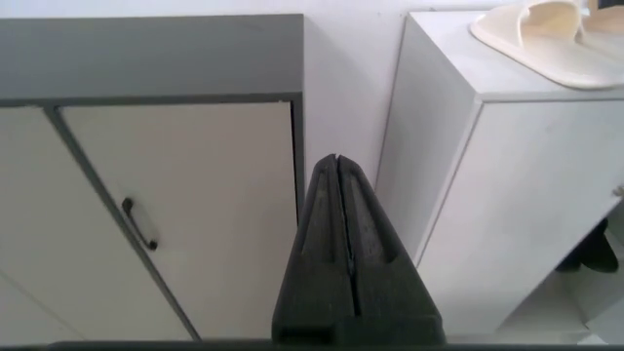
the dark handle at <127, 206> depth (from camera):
414mm
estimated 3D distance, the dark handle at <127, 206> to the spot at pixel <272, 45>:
283mm
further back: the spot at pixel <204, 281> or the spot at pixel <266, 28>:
The spot at pixel <204, 281>
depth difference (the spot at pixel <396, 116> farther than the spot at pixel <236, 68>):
251mm
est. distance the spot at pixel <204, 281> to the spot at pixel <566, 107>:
574mm
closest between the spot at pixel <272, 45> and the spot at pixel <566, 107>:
The spot at pixel <566, 107>
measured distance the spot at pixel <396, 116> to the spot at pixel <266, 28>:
289mm
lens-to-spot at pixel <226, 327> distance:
704mm
